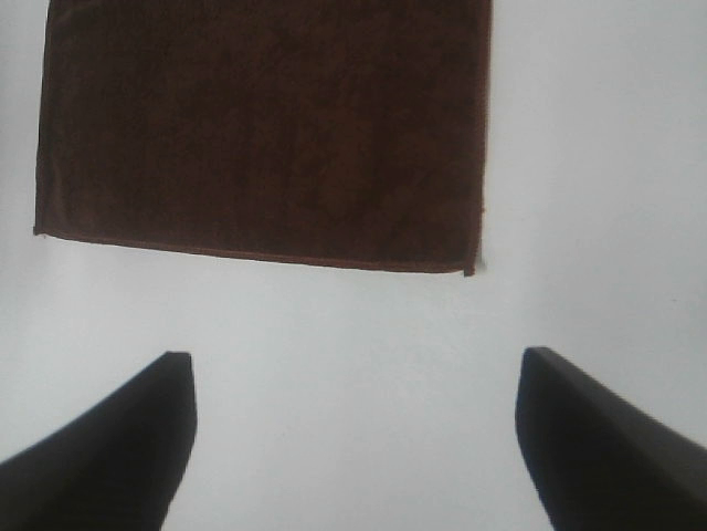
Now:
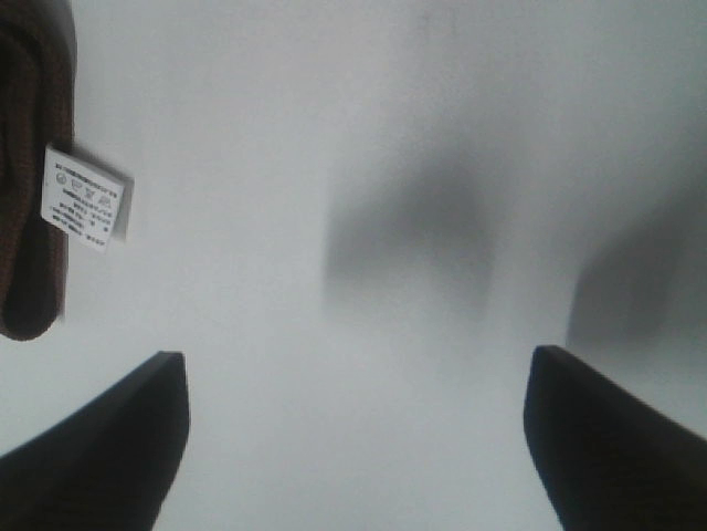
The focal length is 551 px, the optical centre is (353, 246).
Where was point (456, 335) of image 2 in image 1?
[556, 58]
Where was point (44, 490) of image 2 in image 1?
on the gripper
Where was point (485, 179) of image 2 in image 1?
out of view
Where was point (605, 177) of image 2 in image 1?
out of view
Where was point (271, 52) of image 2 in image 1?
out of view
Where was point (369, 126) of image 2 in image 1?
out of view
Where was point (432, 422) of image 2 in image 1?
[543, 121]
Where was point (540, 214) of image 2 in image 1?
out of view
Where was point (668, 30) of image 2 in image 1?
out of view
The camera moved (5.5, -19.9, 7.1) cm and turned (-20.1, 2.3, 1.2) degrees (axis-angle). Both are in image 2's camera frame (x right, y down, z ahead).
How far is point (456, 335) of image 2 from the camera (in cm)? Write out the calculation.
Match in image 1: (556, 58)
Lens distortion: small
Without the rotation = (556, 58) rotated by (20.1, -2.3, -1.2) degrees = (565, -199)
Disparity in y = -199 - 335 = -534 px
Pixels from centre = -199 - 246 = -445 px
Depth = (focal length × move down - pixels from centre × move ahead) / disparity = (551 × (-19.9) - (-445) × 7.1) / (-534) = (-10964.9 - (-3159.5)) / (-534) = -7805.4 / (-534) = 14.6 cm
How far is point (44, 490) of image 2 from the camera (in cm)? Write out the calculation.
Match in image 1: it moves with the camera, so can't triangulate
Depth by eye ≈ 6.9 cm
